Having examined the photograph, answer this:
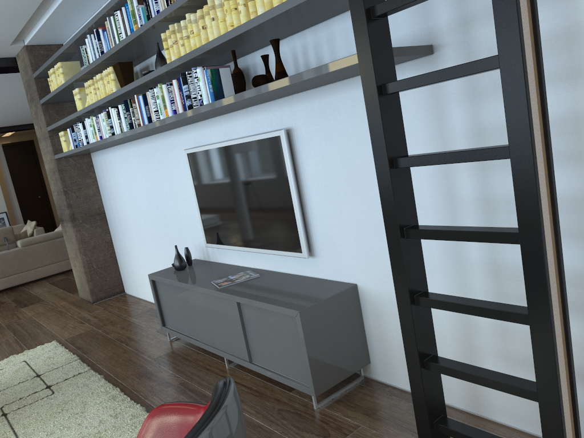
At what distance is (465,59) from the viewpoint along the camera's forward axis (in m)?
2.10

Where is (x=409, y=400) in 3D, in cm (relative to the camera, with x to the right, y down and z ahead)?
(64, 98, 274)

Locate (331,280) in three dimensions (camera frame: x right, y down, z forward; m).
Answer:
(0.24, 0.38, 3.11)

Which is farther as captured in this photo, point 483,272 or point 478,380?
point 483,272

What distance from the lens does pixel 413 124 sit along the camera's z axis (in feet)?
7.78

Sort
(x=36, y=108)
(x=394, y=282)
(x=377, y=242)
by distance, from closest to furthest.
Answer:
(x=394, y=282) → (x=377, y=242) → (x=36, y=108)

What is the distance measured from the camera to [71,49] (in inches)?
183

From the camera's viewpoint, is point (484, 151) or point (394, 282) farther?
point (394, 282)

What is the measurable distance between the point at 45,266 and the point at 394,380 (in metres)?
6.84

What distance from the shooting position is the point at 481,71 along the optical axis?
5.01ft

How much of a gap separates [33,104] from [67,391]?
361 centimetres

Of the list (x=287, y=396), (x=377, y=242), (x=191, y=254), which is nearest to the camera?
(x=377, y=242)

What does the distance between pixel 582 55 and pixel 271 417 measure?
2289mm

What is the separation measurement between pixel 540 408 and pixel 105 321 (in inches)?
179

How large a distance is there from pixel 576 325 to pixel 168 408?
5.30 feet

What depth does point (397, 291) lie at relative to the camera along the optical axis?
1.98 metres

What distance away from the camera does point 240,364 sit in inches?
131

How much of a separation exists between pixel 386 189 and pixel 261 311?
1.43m

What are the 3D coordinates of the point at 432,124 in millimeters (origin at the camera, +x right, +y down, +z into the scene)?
(637, -430, 2291)

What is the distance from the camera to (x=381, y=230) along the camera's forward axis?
8.84 ft

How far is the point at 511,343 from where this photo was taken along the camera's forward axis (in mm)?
2256

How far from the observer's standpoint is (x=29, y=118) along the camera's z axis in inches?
458
